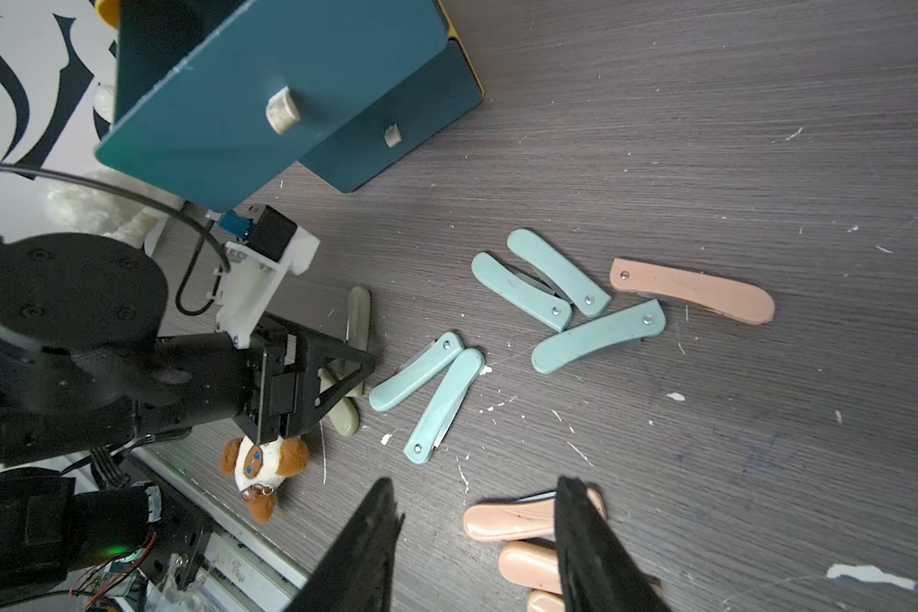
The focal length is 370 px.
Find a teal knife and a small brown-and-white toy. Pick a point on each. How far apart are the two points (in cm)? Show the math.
Teal knife: at (467, 365), depth ≈ 30.1 cm
Small brown-and-white toy: at (261, 466), depth ≈ 32.8 cm
Difference across the image ≈ 20.4 cm
Depth difference = 32.8 - 30.1 = 2.7 cm
Distance = √(difference across the image² + depth difference²) = √(20.4² + 2.7²) = 20.6 cm
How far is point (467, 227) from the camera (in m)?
0.350
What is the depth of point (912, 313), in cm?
20.7
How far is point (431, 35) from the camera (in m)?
0.200
